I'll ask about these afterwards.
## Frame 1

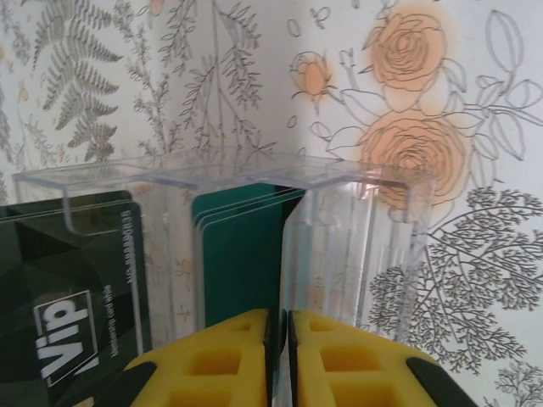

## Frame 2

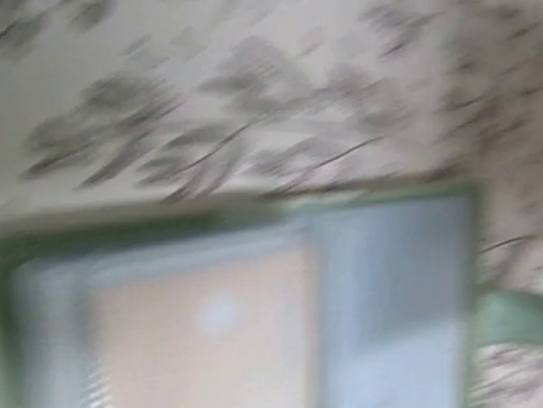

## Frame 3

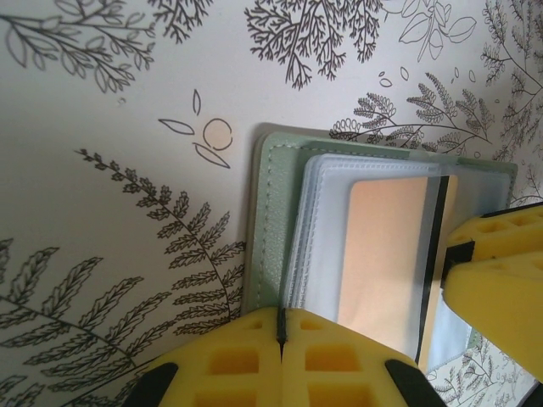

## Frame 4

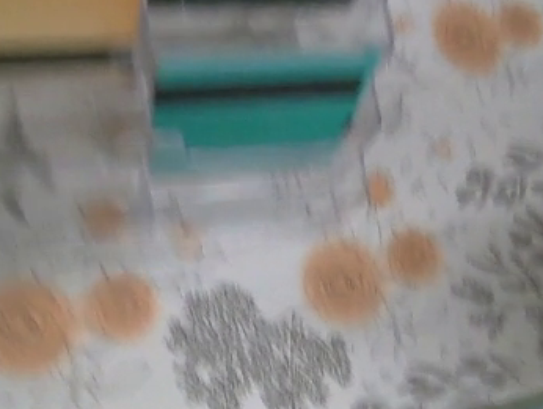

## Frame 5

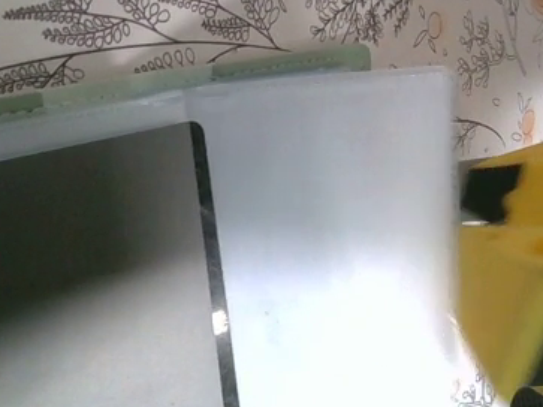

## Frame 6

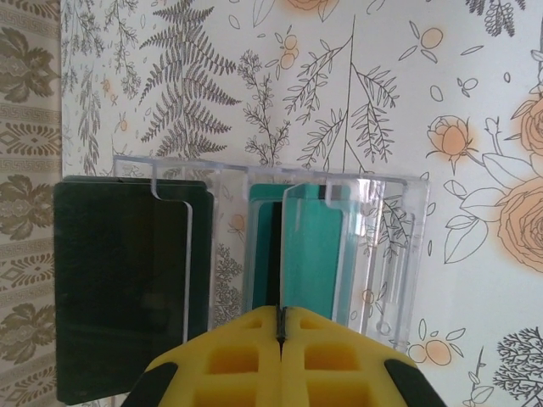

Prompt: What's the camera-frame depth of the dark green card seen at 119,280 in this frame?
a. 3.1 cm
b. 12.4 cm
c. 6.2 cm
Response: b

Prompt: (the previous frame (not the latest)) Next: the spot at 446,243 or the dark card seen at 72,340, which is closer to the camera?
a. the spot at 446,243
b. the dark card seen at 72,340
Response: b

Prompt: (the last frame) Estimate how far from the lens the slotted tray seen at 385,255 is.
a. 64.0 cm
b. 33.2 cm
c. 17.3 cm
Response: c

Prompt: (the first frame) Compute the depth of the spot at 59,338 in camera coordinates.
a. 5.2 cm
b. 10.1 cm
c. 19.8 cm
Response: b

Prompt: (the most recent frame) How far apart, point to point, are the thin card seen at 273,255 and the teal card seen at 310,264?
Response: 1.5 cm

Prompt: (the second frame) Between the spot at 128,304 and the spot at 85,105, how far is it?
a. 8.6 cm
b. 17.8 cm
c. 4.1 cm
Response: c

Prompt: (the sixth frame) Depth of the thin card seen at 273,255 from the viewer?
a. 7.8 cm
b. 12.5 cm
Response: b

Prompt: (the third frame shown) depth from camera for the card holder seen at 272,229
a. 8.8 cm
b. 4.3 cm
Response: a

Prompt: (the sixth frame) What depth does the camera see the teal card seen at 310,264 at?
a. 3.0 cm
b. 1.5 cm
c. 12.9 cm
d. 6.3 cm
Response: c

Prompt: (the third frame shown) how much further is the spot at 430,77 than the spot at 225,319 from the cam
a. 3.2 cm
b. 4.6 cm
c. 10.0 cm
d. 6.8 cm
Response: a

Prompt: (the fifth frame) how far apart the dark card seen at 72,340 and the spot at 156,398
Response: 2.3 cm

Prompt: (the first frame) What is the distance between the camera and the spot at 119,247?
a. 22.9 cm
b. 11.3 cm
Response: b

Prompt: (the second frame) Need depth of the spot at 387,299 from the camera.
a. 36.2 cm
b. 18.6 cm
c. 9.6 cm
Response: b

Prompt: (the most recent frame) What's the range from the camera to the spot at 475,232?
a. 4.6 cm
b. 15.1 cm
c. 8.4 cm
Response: b

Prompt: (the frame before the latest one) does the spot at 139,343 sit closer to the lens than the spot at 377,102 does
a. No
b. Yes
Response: b

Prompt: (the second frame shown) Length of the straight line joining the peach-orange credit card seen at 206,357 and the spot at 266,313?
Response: 1.9 cm

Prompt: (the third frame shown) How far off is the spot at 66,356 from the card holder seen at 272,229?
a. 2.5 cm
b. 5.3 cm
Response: b

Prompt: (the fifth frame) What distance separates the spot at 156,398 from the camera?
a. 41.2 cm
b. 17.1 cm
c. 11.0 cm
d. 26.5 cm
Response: c

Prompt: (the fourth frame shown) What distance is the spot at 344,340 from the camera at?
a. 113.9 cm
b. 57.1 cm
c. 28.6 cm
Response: c

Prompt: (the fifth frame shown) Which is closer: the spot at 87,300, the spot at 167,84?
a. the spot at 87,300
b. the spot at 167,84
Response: a

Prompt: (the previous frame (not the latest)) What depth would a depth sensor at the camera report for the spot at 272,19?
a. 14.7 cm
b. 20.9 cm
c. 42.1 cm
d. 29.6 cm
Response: a

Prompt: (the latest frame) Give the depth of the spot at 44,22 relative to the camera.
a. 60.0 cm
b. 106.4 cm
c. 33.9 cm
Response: c

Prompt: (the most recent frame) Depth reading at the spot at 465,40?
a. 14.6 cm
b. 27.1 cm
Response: a

